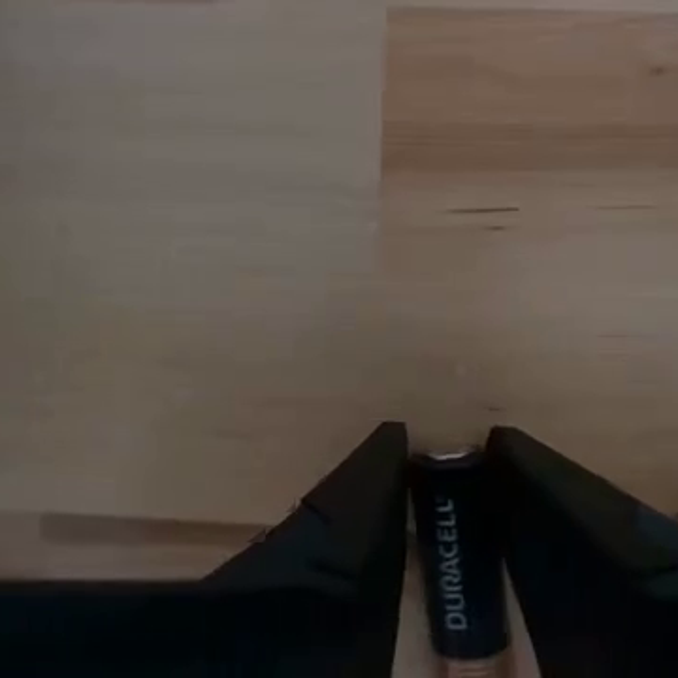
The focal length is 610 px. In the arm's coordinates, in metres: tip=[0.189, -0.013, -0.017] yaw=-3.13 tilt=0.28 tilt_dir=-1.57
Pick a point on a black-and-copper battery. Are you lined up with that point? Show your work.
Black-and-copper battery: at (447, 554)
Going straight down, the gripper lands at: (446, 450)
Error right in the picture ≈ -0.002 m
Error up in the picture ≈ -0.012 m
Picture right, in the arm's axes = (cos(yaw), sin(yaw)) = (cos(-3.13), sin(-3.13)) = (-1.000, -0.012)
Picture up, in the arm's axes = (-sin(yaw), cos(yaw)) = (0.012, -1.000)
Move = error right * picture right + error up * picture up = -0.002 * (-1.000, -0.012) + (-0.012) * (0.012, -1.000) = (0.002, 0.012) m
Target = tip + move = (0.189, -0.013) + (0.002, 0.012) = (0.191, -0.001) m
Length of the move = sqrt(0.002^2 + 0.012^2) = 0.012 m
Lined up (within 0.02 m)? 0.012 < 0.02, so yes
